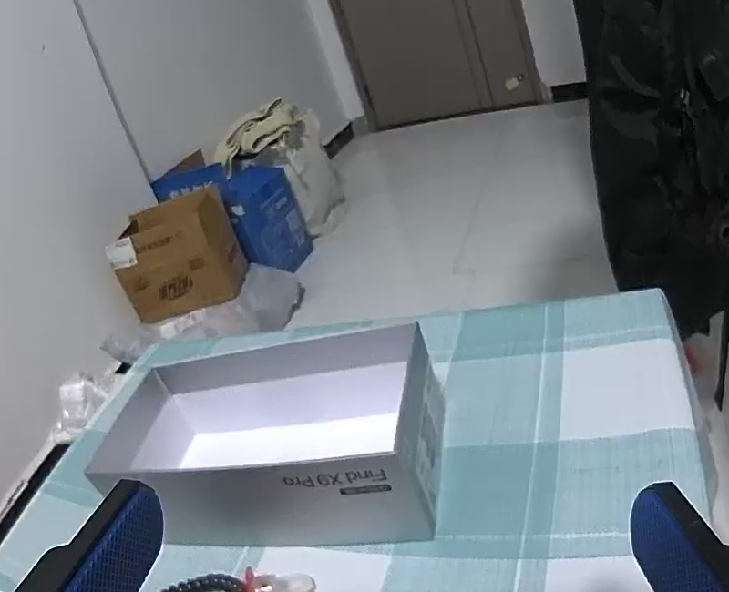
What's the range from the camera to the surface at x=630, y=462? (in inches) 9.5in from the camera.
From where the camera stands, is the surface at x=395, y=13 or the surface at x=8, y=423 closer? It looks like the surface at x=8, y=423 is nearer.
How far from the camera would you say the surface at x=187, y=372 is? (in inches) Estimated at 13.5in.
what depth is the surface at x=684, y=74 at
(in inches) Maybe 14.0in.
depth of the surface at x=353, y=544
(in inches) Around 10.1in.
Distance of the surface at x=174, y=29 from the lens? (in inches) The camera is 60.0in from the surface at x=174, y=29.
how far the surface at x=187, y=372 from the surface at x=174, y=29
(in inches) ~60.6in
